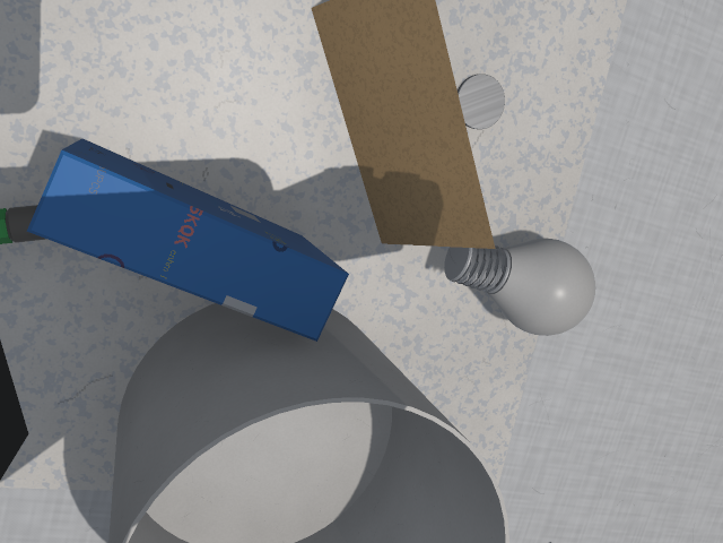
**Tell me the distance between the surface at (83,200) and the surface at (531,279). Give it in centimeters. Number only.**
14.4

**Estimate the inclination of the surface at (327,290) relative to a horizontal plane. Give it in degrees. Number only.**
0

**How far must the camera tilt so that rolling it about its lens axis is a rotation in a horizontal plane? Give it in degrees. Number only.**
22

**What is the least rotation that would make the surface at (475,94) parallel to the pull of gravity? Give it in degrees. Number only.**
90

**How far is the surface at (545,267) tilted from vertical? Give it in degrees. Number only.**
48

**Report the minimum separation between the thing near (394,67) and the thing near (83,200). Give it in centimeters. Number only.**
2.6

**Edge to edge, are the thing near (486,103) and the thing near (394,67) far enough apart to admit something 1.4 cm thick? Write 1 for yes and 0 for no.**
1

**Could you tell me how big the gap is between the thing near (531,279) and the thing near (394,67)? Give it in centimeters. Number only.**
0.4

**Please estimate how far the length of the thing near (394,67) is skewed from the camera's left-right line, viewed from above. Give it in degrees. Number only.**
73

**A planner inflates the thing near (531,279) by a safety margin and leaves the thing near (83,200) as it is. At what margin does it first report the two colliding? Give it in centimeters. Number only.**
5.0

